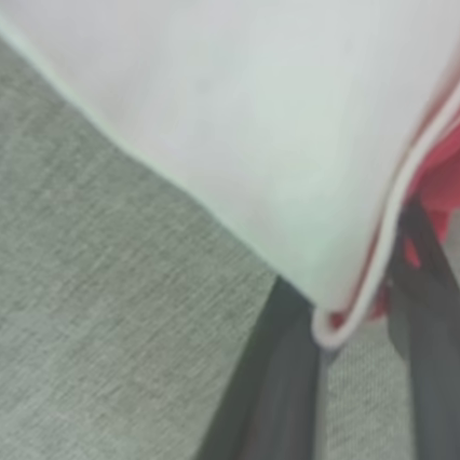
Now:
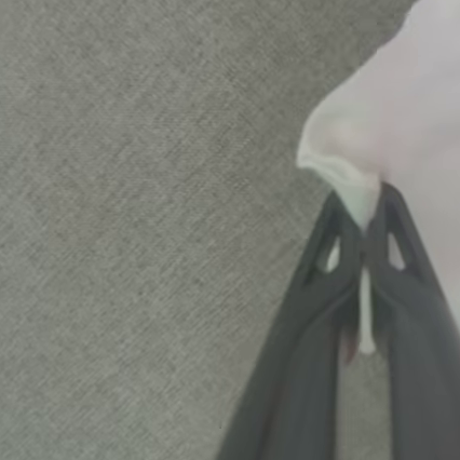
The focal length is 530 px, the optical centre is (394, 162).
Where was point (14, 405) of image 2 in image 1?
out of view
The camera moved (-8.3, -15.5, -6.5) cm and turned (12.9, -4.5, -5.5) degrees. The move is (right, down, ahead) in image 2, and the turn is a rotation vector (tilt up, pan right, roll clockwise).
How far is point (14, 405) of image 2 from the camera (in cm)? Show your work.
In image 1: out of view, so can't triangulate
Depth ≈ 16.8 cm
